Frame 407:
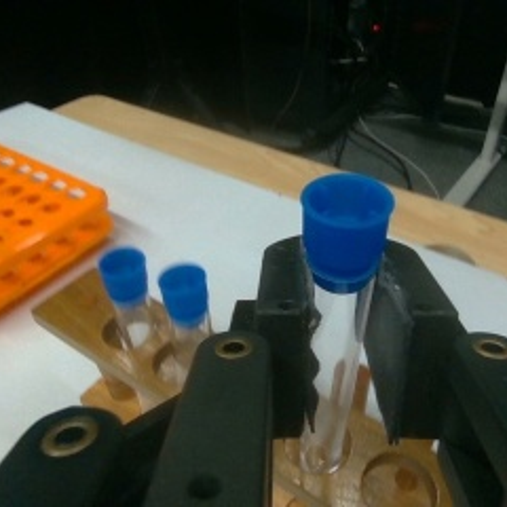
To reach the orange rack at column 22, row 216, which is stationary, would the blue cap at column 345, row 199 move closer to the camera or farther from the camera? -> farther
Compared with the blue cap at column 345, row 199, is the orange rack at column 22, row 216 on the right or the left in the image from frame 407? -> left
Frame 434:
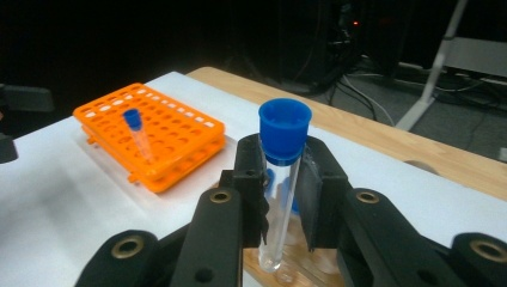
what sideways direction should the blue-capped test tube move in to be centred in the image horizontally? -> right
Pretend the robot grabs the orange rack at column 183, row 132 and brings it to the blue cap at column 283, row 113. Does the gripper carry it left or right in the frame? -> right
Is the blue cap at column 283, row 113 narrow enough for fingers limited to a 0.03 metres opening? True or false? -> true
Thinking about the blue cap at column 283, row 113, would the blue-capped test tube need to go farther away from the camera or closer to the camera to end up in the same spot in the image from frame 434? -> closer
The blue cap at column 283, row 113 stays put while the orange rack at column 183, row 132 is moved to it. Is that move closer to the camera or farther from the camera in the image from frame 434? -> closer
